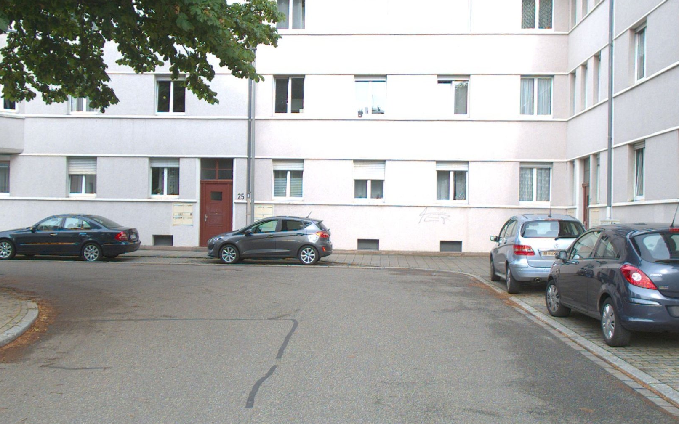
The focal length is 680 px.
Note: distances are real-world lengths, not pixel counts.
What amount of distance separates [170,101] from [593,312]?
759 inches

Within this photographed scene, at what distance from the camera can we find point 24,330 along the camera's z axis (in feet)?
29.0

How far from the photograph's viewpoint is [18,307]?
34.8ft

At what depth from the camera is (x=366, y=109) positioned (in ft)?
84.0

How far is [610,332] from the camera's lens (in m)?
8.60

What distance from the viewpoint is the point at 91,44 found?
14560mm

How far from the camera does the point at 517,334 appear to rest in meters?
9.04

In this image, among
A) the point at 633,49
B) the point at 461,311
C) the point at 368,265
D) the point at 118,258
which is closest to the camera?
the point at 461,311

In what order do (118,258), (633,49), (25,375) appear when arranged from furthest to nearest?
(118,258) → (633,49) → (25,375)

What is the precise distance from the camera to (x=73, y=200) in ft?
84.2

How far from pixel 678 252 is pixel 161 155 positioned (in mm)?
19855

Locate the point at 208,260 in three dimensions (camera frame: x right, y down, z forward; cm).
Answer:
(-434, 152, 2246)

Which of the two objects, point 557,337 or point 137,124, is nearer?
point 557,337

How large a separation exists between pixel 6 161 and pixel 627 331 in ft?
78.4

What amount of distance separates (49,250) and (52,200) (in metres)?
4.76

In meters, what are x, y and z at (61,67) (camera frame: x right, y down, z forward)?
(-5.80, -2.87, 14.08)

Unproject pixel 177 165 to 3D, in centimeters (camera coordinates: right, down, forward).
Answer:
(-615, -168, 2565)

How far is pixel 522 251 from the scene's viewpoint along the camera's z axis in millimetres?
13905

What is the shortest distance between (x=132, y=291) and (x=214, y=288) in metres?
1.60

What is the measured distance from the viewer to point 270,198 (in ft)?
83.1

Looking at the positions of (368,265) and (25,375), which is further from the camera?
(368,265)

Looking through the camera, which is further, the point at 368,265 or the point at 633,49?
the point at 368,265

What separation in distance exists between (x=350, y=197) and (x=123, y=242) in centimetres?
826
